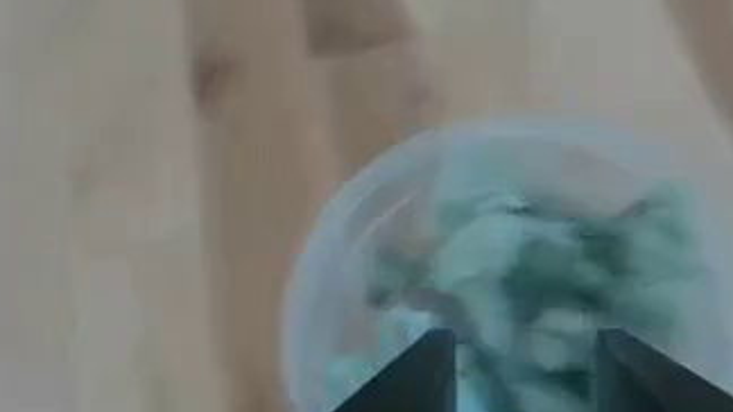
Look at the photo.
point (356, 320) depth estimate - 178 mm
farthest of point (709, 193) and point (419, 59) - Point (419, 59)
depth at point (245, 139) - 259 mm
